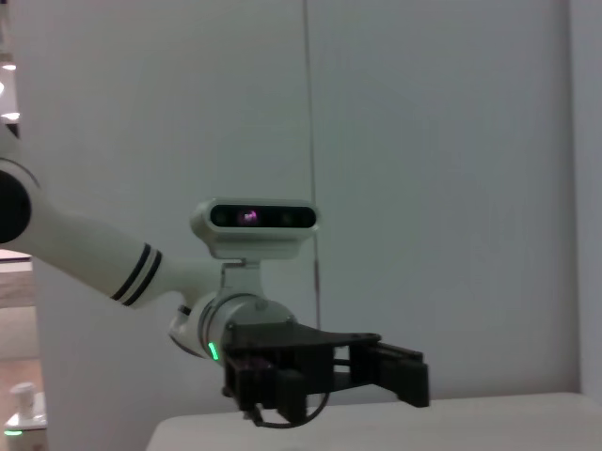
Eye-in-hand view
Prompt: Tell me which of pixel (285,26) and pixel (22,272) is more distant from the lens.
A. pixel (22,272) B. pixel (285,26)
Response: A. pixel (22,272)

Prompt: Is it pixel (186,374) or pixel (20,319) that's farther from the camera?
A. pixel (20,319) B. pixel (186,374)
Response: A. pixel (20,319)

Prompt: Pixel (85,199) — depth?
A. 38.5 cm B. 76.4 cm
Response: B. 76.4 cm

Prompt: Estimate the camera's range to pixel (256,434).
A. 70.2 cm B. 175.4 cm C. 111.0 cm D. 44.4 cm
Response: A. 70.2 cm

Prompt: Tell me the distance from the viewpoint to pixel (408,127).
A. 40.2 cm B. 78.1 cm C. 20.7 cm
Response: B. 78.1 cm

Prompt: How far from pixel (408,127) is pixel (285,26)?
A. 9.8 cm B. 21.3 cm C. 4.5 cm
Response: B. 21.3 cm

